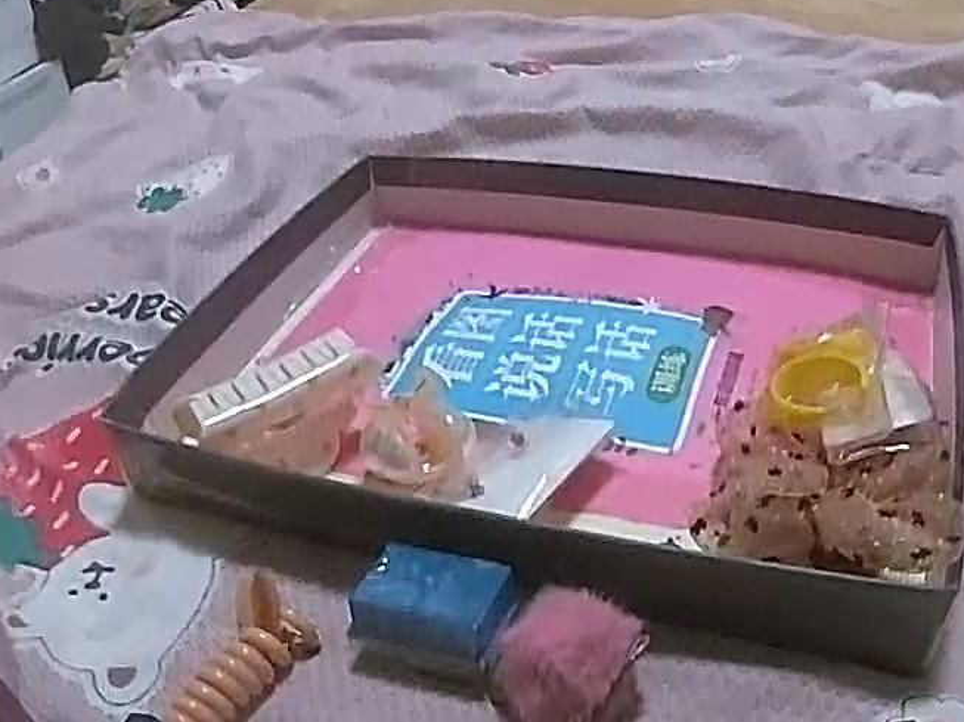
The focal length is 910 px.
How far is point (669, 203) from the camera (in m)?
0.421
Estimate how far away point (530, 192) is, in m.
0.443
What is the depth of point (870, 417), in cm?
29.0
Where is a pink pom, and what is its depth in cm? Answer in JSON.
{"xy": [560, 674], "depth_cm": 22.9}
